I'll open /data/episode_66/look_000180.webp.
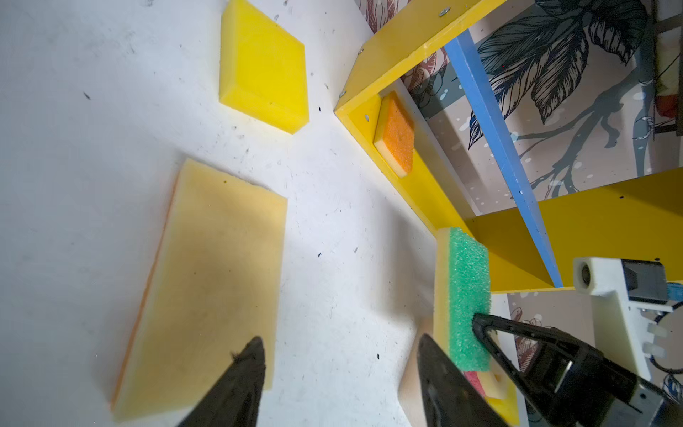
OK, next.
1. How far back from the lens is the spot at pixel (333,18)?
36.3 cm.
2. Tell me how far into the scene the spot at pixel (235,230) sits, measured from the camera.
It's about 14.8 cm away.
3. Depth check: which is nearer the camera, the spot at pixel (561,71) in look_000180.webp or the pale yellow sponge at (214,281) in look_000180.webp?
The pale yellow sponge at (214,281) in look_000180.webp is nearer.
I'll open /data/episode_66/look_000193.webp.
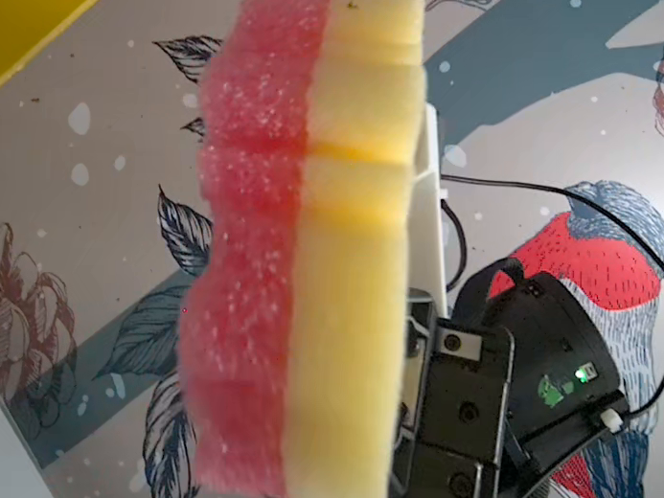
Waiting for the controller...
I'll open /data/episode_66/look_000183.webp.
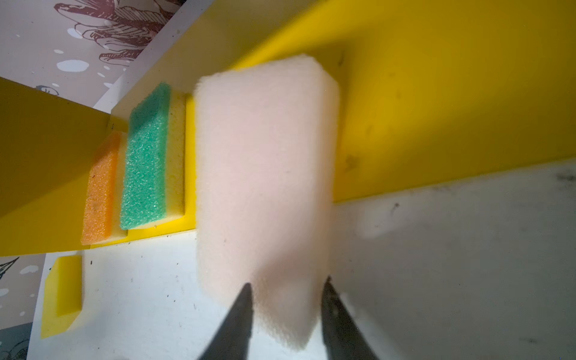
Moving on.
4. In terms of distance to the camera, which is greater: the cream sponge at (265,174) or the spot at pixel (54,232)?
Looks like the spot at pixel (54,232).
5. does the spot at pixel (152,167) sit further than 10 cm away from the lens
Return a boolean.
True
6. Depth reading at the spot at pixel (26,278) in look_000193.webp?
It's about 73.2 cm away.
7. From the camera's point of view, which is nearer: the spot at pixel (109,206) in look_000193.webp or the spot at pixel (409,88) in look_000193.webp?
Closer: the spot at pixel (409,88) in look_000193.webp
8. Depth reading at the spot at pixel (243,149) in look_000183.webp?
9.7 cm, roughly.
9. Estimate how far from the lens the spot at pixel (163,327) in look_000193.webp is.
It's about 73.6 cm away.
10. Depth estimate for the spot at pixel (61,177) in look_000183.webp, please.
It's roughly 27.2 cm from the lens.
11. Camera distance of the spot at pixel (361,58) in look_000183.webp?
It's 10.3 cm away.
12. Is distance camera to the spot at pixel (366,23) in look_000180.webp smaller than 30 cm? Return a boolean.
False
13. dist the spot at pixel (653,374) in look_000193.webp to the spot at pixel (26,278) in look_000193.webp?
Just about 67.1 cm.
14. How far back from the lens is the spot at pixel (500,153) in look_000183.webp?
Approximately 7.1 cm.
